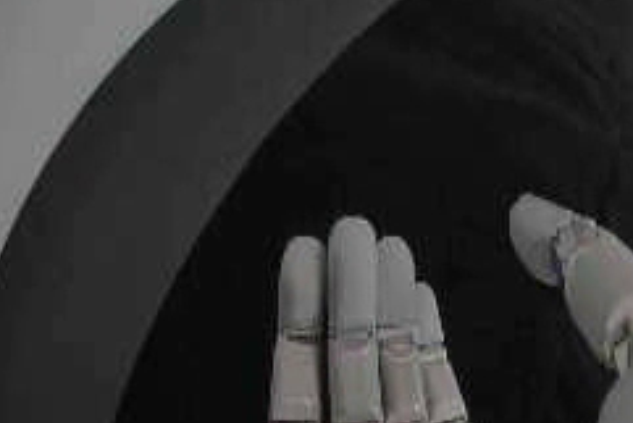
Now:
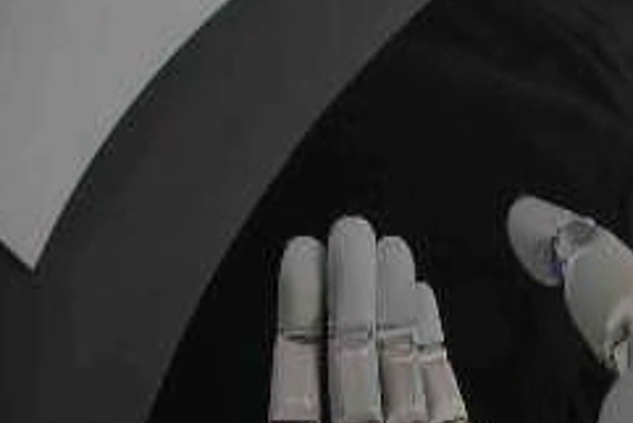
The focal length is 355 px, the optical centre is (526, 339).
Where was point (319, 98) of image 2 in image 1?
[275, 106]
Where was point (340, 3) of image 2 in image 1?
[294, 6]
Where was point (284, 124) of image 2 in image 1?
[237, 135]
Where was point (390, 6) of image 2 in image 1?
[351, 7]
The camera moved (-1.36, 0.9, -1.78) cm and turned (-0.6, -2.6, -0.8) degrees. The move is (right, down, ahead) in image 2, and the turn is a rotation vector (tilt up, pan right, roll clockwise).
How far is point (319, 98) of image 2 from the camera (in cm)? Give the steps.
Match in image 1: (275, 106)
Lens distortion: too large to triangulate
Depth by eye ≈ 24.6 cm
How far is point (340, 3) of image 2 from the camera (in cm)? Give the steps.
Match in image 1: (294, 6)
Lens distortion: too large to triangulate
Depth by eye ≈ 20.4 cm
